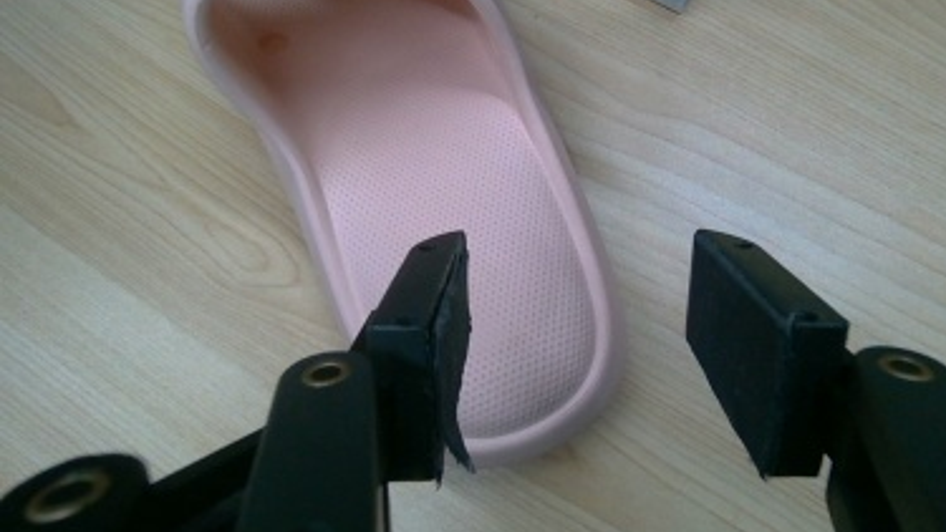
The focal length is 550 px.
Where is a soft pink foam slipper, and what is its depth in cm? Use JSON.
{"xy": [354, 46], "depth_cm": 20.5}
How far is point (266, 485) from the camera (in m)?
0.051
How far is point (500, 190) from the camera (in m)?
0.173
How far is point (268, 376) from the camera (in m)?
0.190
